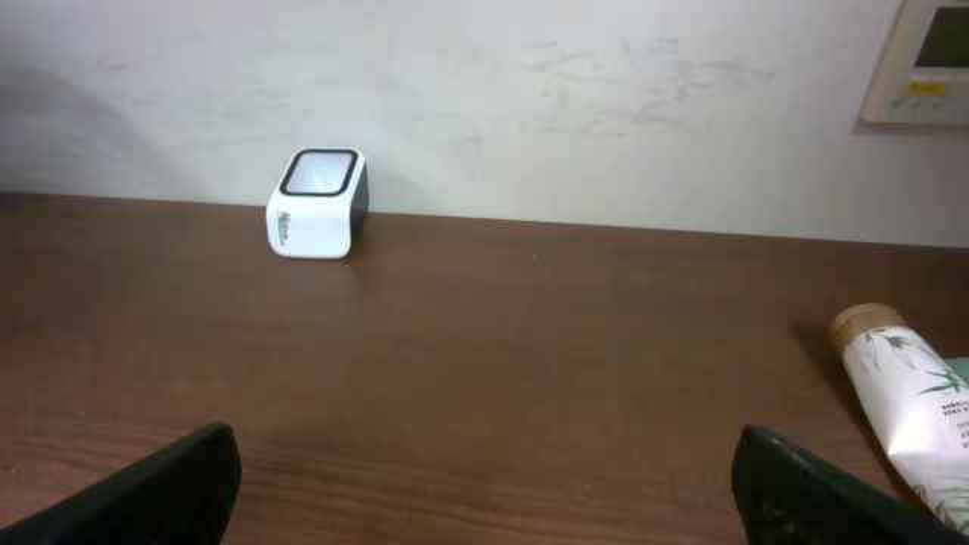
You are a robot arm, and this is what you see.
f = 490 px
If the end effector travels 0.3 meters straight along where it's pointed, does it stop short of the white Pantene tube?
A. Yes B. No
B
